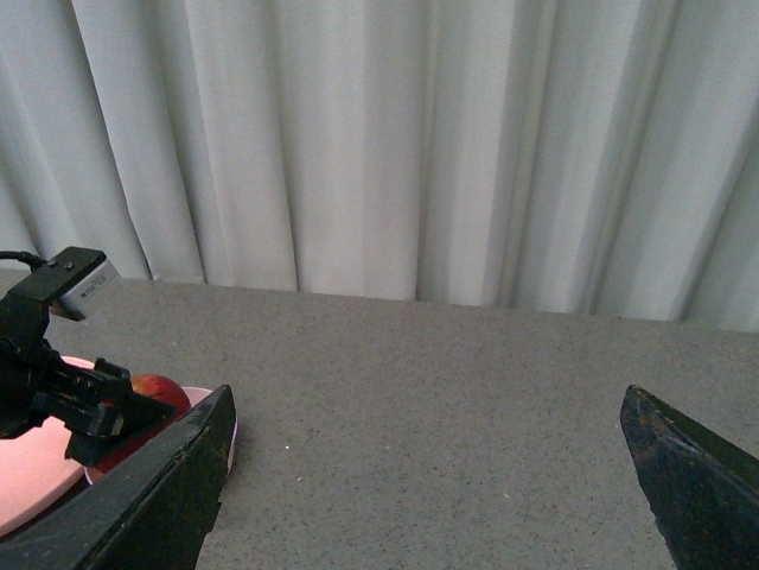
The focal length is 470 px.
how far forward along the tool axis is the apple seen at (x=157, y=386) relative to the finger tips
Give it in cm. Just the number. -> 21.1
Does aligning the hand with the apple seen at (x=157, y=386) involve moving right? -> No
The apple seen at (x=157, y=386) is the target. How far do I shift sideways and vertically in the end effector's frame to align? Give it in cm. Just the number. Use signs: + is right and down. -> [-18.7, 18.5]
